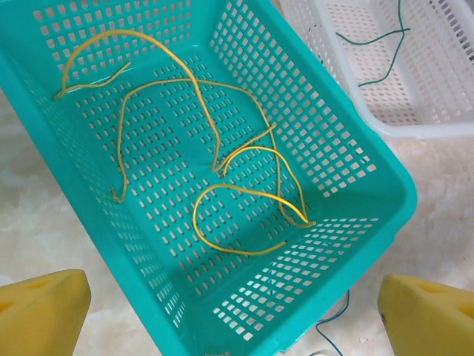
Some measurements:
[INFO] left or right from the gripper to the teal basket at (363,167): right
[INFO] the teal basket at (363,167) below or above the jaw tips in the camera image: above
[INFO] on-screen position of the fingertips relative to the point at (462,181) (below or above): below
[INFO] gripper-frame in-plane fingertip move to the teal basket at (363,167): right by 133 mm; down by 47 mm
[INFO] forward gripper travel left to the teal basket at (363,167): 206 mm
